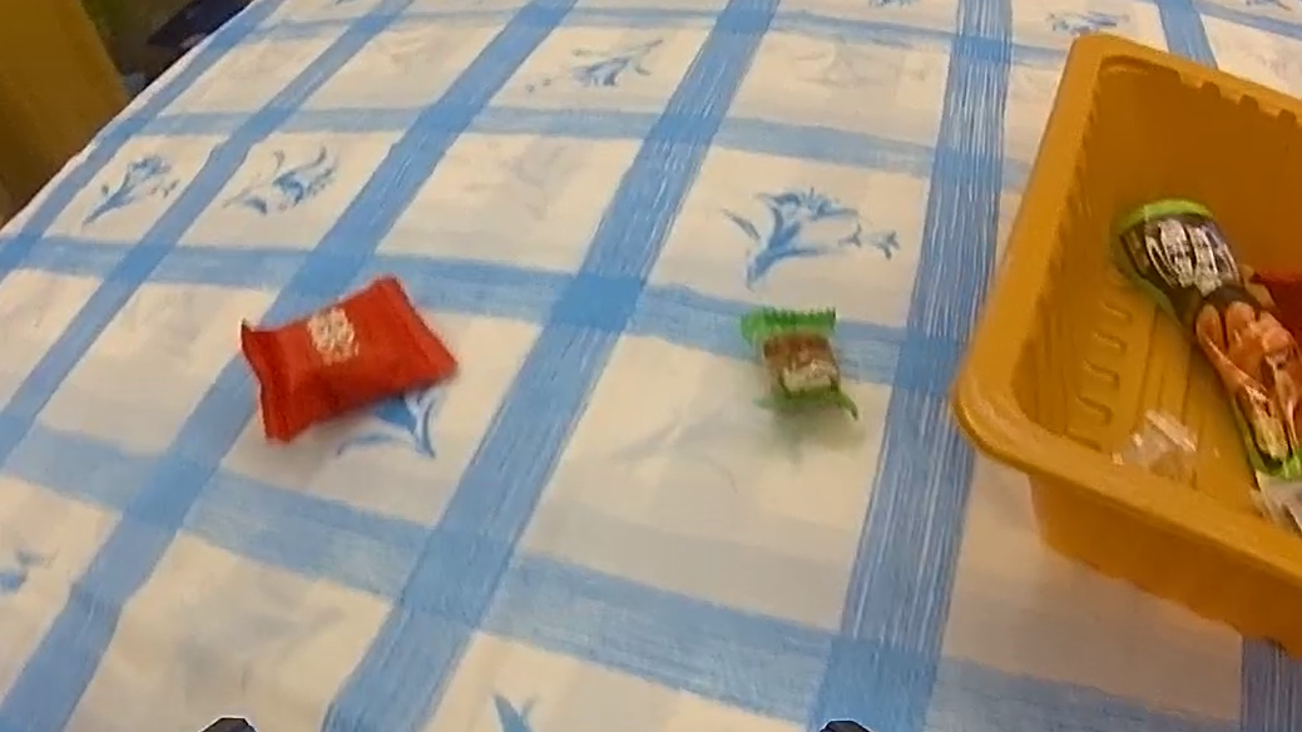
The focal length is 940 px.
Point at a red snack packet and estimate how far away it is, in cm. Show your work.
Location: (361, 350)
Opposite edges: (260, 384), (427, 326)
Apparent size = √((427 - 260)² + (384 - 326)²) = 177 px
Actual size ≈ 6.1 cm
Distance = focal length × actual size / apparent size = 940 × 6.1 / 177 = 32.4 cm
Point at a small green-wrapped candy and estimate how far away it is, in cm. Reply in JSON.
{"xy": [792, 344], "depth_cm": 27.7}
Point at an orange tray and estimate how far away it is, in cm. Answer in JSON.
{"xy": [1072, 350], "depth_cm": 24.1}
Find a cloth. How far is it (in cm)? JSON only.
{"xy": [535, 627], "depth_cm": 25.6}
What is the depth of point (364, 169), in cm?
41.2
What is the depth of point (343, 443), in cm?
31.2
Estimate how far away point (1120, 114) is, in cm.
26.6
